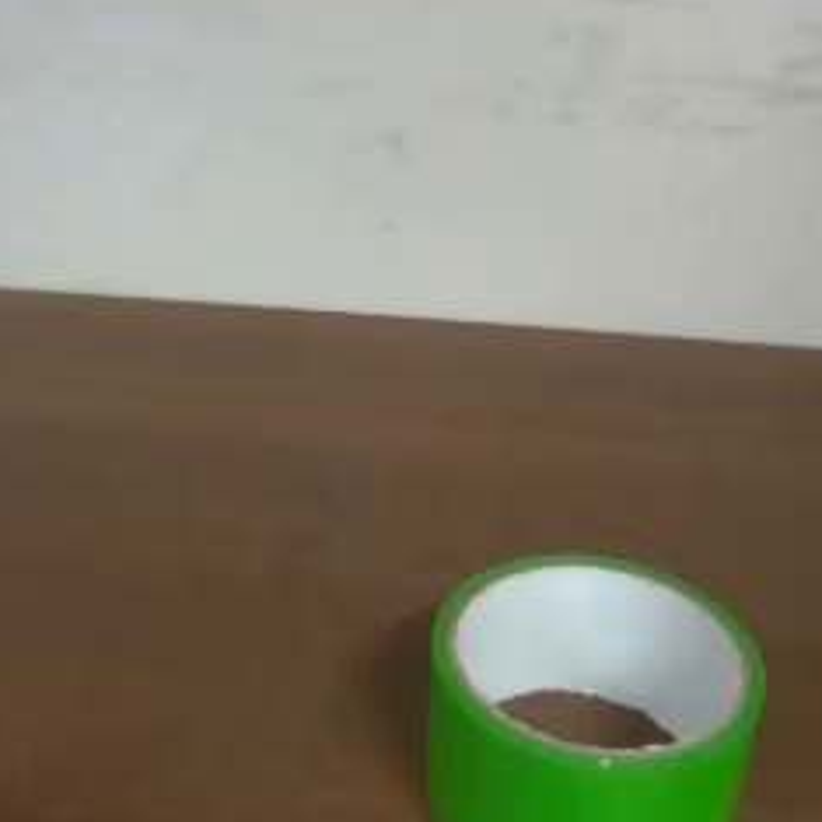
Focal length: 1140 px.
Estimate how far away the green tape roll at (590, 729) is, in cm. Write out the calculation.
Physical size ≈ 8.1 cm
Edges: (431, 698), (747, 761)
Size in the image = √((747 - 431)² + (761 - 698)²) = 322 px
Distance from the camera = focal length · physical size / size in the image = 1140 · 8.1 / 322 = 28.7 cm
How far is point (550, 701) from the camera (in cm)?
36.3
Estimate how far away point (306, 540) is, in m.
0.44
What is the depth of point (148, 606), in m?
0.41
